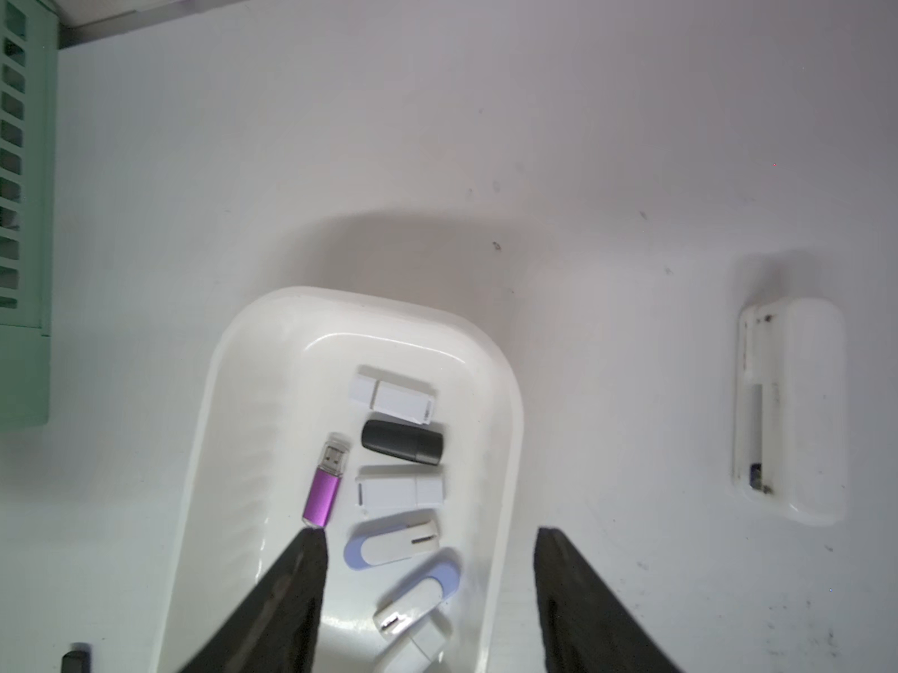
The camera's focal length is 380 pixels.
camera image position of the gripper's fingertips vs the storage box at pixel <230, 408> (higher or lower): Lower
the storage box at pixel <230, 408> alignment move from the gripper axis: Left 10.7 cm, down 4.2 cm
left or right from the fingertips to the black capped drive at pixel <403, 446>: Left
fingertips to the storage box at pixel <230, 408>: 16.0 cm
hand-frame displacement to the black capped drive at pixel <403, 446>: Left 1.0 cm, down 7.5 cm, forward 11.9 cm
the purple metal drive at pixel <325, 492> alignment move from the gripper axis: Left 6.1 cm, down 10.4 cm
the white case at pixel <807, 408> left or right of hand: Right
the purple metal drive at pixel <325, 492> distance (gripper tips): 16.4 cm
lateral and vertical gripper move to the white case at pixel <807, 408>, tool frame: Right 18.6 cm, down 2.2 cm
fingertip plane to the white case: 8.6 cm
